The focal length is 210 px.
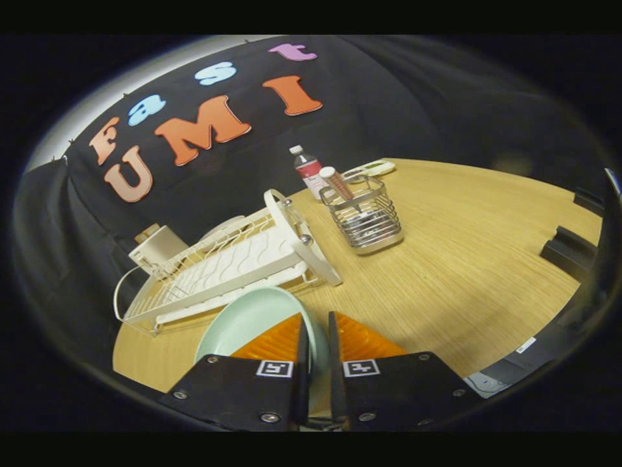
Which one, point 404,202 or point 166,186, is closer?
point 404,202

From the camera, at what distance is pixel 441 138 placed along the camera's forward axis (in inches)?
29.41

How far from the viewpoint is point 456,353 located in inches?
3.56

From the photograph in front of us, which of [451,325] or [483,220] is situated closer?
[451,325]

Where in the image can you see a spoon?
(337,183)

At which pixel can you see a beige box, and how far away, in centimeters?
(157,246), 53.3 centimeters

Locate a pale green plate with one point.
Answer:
[254,318]

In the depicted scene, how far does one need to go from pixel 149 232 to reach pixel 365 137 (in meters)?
0.885

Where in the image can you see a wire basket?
[367, 220]

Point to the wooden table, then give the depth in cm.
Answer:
(461,259), 15.9 cm

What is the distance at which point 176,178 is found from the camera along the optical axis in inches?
28.35

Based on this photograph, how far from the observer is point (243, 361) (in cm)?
6.8

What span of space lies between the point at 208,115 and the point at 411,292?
2.872ft

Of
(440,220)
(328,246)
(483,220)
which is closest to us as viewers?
(483,220)

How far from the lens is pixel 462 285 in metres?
0.136

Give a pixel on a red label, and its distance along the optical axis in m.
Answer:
(307, 170), 0.491 m

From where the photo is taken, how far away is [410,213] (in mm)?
275

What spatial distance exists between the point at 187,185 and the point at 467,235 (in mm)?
906

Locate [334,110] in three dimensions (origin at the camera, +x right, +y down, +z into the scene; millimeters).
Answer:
(88, -543, 684)

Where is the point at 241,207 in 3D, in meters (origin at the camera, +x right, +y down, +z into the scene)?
(-0.283, -0.125, 0.835)

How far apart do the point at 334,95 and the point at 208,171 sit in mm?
598

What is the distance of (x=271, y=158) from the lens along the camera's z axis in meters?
0.755

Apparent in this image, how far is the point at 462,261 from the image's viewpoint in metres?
0.156
